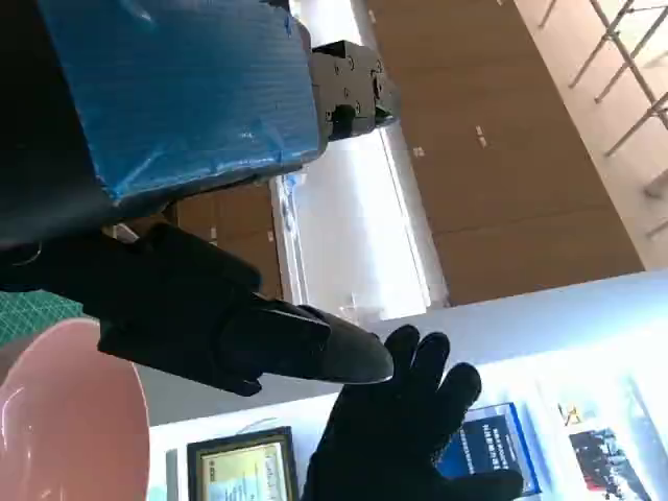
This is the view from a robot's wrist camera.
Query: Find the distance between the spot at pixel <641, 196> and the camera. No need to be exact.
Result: 217 centimetres
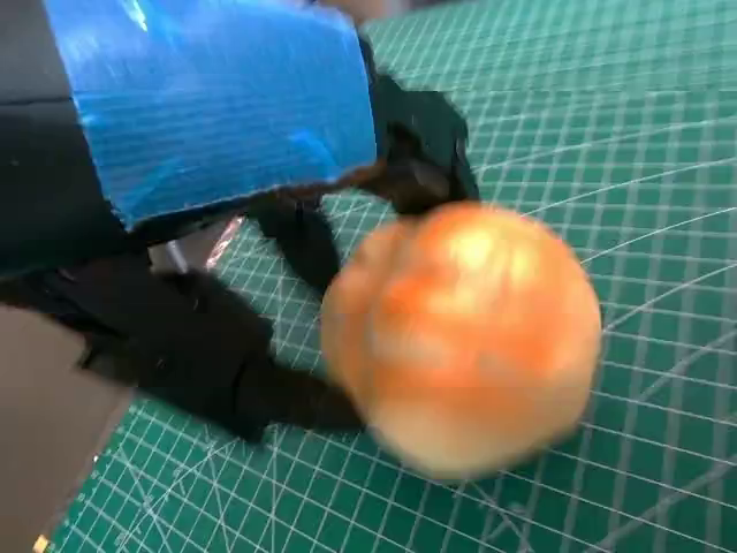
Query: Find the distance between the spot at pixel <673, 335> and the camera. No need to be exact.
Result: 13 centimetres
